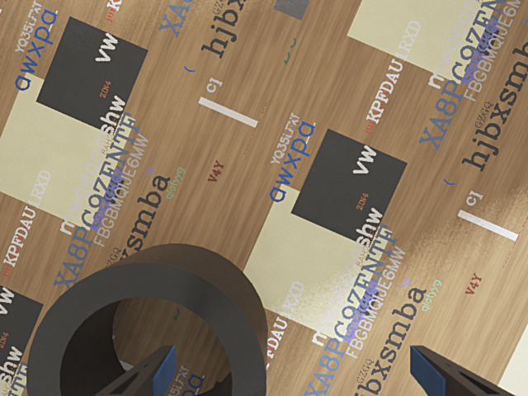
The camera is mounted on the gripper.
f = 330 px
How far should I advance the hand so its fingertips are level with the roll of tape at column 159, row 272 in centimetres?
1.7 cm
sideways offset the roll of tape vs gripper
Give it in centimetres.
5.6 cm to the left
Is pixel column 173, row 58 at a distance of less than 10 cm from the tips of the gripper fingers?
No
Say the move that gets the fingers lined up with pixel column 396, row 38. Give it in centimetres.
6.2 cm to the right, 14.9 cm up
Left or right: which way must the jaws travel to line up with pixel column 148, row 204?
Left
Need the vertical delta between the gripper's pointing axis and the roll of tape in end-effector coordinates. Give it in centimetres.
2.9 cm up
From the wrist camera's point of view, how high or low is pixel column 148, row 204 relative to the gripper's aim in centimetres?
5.7 cm up
